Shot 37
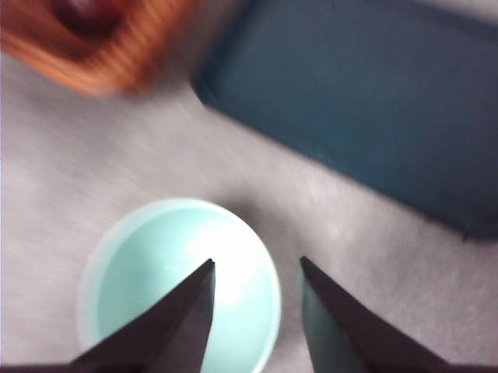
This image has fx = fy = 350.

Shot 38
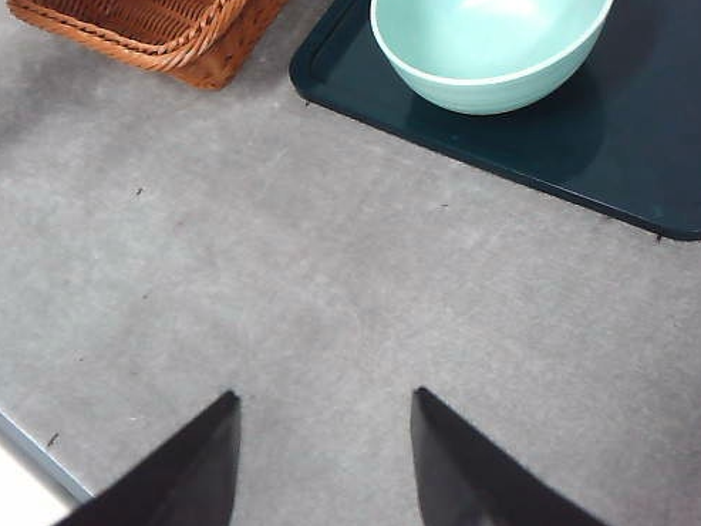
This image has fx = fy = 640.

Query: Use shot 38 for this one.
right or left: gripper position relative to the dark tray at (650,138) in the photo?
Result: Left
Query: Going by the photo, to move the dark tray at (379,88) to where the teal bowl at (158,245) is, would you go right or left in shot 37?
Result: Left
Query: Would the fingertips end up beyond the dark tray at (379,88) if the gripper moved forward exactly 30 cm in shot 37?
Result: Yes
